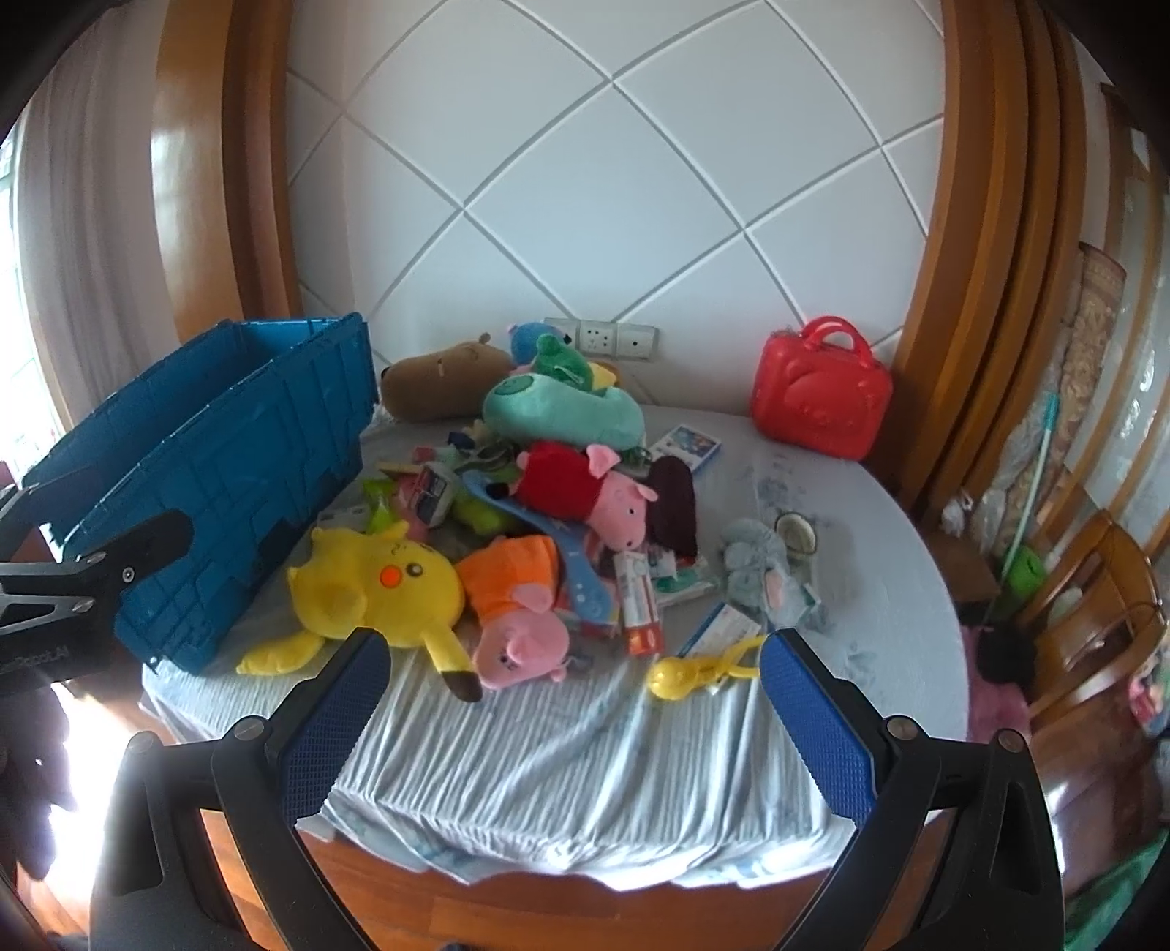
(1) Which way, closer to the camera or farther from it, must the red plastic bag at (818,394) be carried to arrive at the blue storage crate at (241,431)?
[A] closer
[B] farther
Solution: A
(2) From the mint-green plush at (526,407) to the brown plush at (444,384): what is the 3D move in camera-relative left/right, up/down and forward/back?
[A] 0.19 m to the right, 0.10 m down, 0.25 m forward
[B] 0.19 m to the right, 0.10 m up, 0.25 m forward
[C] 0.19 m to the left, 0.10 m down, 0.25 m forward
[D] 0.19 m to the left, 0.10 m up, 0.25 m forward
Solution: D
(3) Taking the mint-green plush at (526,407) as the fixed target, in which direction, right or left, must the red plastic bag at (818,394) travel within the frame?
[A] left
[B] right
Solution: A
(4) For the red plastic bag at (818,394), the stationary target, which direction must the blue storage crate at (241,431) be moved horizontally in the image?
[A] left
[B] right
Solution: B
